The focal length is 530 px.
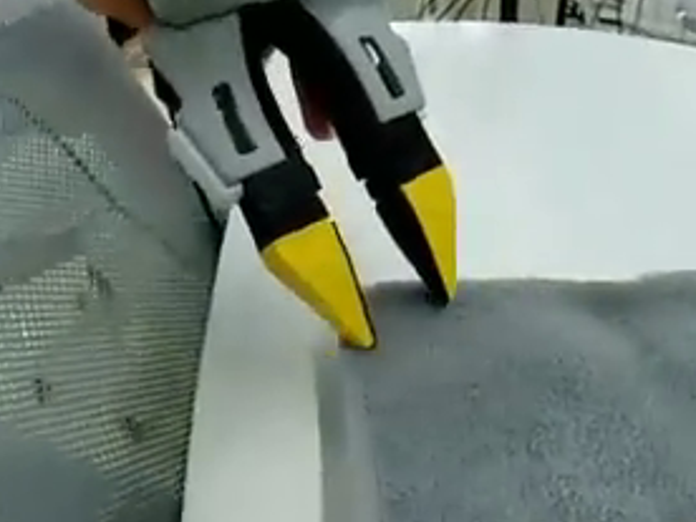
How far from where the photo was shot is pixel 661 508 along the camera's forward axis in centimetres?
12.7

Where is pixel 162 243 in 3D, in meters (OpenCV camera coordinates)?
(-0.089, -0.011, 0.248)

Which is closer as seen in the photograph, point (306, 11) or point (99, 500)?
point (99, 500)

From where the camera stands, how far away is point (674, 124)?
41.1cm

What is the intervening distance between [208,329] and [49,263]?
8.1 cm

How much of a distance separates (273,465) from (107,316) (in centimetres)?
8.7

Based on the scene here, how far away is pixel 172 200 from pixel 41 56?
11.0cm

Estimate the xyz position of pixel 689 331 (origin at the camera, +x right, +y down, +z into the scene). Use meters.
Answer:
(0.140, 0.023, 0.186)

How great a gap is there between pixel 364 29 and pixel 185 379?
154mm

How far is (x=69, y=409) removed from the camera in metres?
0.154

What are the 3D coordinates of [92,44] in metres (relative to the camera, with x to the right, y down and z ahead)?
(-0.141, -0.126, 0.254)

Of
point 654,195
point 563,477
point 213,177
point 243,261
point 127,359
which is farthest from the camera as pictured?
point 654,195

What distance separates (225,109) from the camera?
0.167 metres

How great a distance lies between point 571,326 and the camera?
0.638 ft

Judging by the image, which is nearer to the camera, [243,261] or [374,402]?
[374,402]

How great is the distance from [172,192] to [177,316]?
85mm

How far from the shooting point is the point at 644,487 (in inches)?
5.27

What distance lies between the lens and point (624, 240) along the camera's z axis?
264 mm

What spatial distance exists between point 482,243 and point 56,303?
0.201 m

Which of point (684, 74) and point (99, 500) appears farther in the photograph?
point (684, 74)

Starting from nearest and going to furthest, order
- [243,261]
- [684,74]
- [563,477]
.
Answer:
[563,477] < [243,261] < [684,74]

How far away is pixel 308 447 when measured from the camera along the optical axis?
17.9 centimetres

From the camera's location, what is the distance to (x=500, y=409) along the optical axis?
16.8cm
